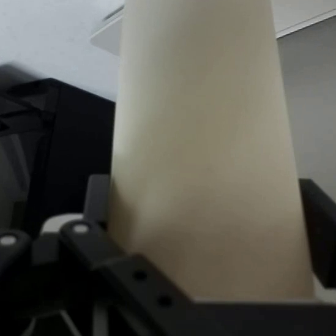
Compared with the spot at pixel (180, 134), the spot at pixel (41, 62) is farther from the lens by 0.317 m.
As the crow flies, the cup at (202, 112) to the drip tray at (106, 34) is 0.239 m.
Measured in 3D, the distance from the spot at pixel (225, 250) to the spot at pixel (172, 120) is 0.044 m.
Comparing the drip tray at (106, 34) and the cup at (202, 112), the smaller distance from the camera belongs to the cup.
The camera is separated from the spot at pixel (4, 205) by 0.481 m.
